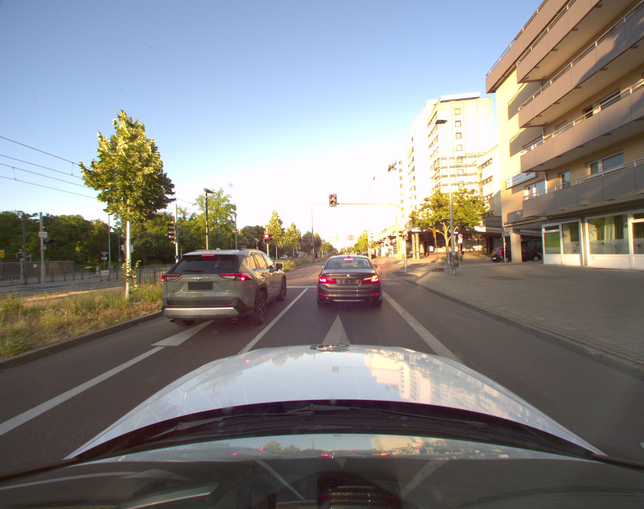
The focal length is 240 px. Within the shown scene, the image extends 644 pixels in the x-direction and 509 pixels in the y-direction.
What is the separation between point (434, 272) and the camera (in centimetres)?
1585

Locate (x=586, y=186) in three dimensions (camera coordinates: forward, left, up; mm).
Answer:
(10934, -11790, 2998)

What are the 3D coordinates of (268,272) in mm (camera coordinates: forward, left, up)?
(6085, 1474, -472)

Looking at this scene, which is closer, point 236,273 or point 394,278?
point 236,273

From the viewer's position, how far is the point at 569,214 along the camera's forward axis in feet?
44.5

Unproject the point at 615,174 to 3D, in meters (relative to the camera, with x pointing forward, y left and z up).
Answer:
(9.77, -11.72, 3.15)

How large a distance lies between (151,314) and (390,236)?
54082mm

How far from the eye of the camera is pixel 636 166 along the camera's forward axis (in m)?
9.03

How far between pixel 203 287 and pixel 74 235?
49.0m

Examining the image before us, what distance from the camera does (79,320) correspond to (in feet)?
16.4

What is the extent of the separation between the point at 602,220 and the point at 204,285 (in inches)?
730

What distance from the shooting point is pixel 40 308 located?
21.8 feet

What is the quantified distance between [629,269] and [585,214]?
361 cm

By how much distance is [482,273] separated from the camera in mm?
12962

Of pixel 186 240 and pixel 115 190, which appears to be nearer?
pixel 115 190

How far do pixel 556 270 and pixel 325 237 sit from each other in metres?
66.3

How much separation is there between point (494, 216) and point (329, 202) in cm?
3643

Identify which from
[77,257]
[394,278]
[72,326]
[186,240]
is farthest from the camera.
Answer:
[77,257]

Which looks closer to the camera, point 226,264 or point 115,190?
point 226,264

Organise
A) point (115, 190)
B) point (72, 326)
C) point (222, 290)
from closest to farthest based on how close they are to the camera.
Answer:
point (222, 290), point (72, 326), point (115, 190)

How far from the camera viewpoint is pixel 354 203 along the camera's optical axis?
1822cm

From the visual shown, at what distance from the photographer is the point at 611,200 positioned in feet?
33.9

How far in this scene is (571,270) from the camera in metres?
11.6
